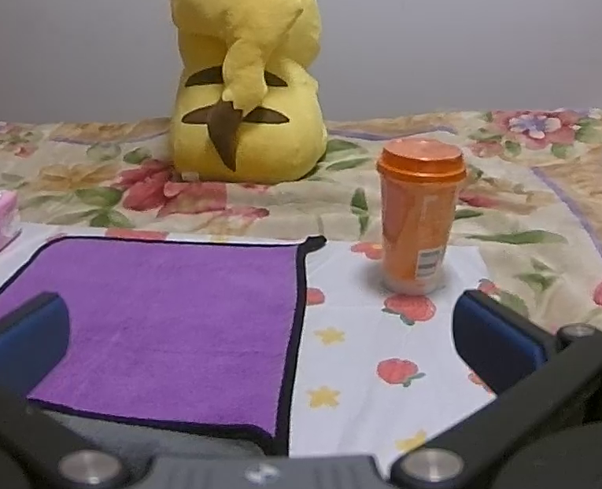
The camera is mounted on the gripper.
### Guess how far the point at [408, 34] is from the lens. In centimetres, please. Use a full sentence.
The camera is separated from the point at [408, 34] by 172.9 centimetres.

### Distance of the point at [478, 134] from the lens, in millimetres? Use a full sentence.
The estimated depth of the point at [478, 134] from the camera is 1039 millimetres.

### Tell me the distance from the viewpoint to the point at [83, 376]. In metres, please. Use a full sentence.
Seen from the camera, the point at [83, 376] lies at a depth of 0.417 metres.

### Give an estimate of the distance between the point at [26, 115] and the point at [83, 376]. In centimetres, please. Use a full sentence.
The point at [83, 376] lies at a distance from the point at [26, 115] of about 177.2 centimetres.

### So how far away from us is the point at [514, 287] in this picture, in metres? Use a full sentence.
The distance from the camera to the point at [514, 287] is 0.572 metres.

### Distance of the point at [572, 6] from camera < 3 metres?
Yes

